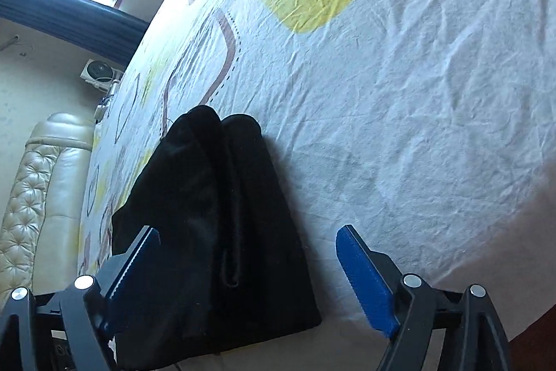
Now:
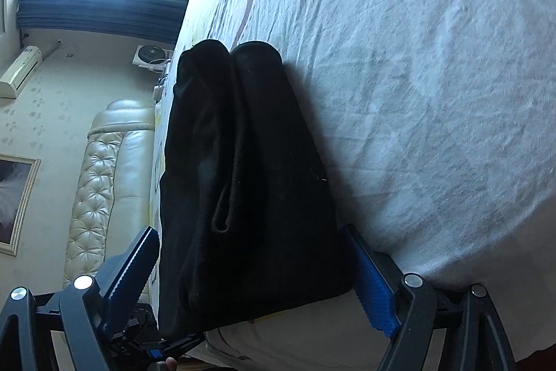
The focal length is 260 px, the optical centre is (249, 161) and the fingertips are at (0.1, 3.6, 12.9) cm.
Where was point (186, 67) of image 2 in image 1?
[185, 131]
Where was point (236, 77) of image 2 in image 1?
[230, 149]
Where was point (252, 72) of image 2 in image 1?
[244, 147]
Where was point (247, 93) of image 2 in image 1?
[239, 166]
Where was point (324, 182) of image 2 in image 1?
[300, 246]
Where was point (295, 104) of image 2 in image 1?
[276, 180]
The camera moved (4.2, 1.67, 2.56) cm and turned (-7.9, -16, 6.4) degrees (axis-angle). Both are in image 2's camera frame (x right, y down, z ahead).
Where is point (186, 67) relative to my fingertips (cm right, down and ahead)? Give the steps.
In image 1: (185, 131)
Lens distortion: small
Corrected for the turn = (185, 131) rotated by (7.9, 16, -6.4) degrees = (253, 99)
Shift in x = 253 - 186 = 67 px
Pixels from centre = 253 - 249 = 4 px
Depth = (focal length * move right - pixels from centre * move ahead) / shift = (260 * 4.2 - 4 * 2.56) / 67 = (1092 - 10.24) / 67 = 1081.76 / 67 = 16.1 cm
Right of the camera ~ -4.2 cm
Down from the camera ~ -6.2 cm
From the fingertips = (right, down, depth) - fingertips = (-4.2, -6.2, 16.1) - (0.1, 3.6, 12.9) = (-4.3, -9.8, 3.2) cm
Between the fingers? no
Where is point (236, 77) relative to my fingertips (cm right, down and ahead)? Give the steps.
In image 1: (230, 149)
Lens distortion: small
Corrected for the turn = (230, 149) rotated by (7.9, 16, -6.4) degrees = (300, 110)
Shift in x = 300 - 236 = 64 px
Pixels from centre = 300 - 249 = 51 px
Depth = (focal length * move right - pixels from centre * move ahead) / shift = (260 * 4.2 - 51 * 2.56) / 64 = (1092 - 130.56) / 64 = 961.44 / 64 = 15.0 cm
Right of the camera ~ -0.8 cm
Down from the camera ~ -5.0 cm
From the fingertips = (right, down, depth) - fingertips = (-0.8, -5.0, 15.0) - (0.1, 3.6, 12.9) = (-0.9, -8.6, 2.1) cm
Between the fingers? no
